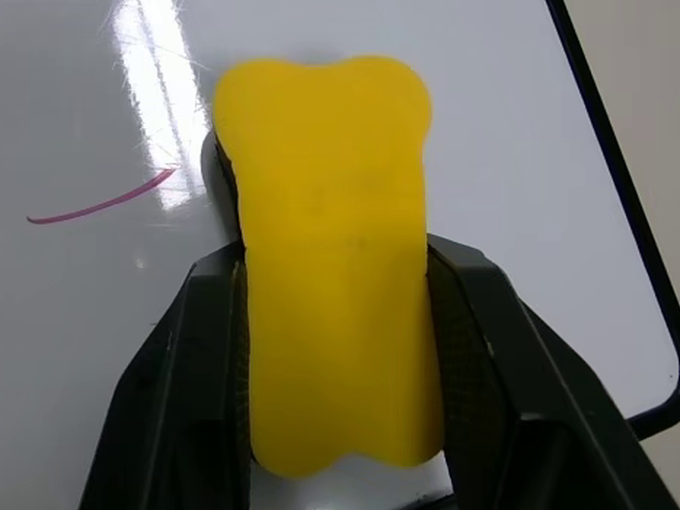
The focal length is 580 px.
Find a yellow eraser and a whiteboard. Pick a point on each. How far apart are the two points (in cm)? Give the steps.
Yellow eraser: at (322, 143), depth ≈ 9.2 cm
Whiteboard: at (31, 21), depth ≈ 10.8 cm
Difference in the image plane ≈ 5.9 cm
Depth difference = 10.8 - 9.2 = 1.6 cm
Straight-line distance = √(difference in the image plane² + depth difference²) = √(5.9² + 1.6²) = 6.1 cm
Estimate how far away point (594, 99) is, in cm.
12.1
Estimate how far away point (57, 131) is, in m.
0.106
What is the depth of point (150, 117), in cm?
11.0
